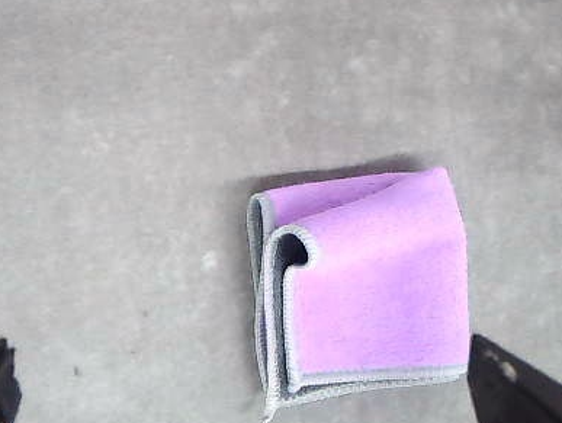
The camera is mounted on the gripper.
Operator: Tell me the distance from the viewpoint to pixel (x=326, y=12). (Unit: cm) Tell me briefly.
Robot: Pixel (x=326, y=12) appears at a camera distance of 38.7cm.
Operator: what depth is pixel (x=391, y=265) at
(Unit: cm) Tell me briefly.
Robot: Looking through the camera, pixel (x=391, y=265) is about 38.1cm away.
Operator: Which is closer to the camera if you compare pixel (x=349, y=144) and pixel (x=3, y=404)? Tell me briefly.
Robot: Of pixel (x=349, y=144) and pixel (x=3, y=404), nearest the camera position is pixel (x=3, y=404).
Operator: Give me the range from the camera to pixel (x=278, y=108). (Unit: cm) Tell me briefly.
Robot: In this image, the depth of pixel (x=278, y=108) is roughly 37.3cm.
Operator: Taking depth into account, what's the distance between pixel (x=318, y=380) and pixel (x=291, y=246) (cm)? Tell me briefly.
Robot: Pixel (x=291, y=246) lies at a distance from pixel (x=318, y=380) of about 7.5cm.
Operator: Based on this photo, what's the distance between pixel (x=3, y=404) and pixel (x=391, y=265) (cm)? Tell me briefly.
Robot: Taking depth into account, pixel (x=3, y=404) and pixel (x=391, y=265) are 29.1cm apart.
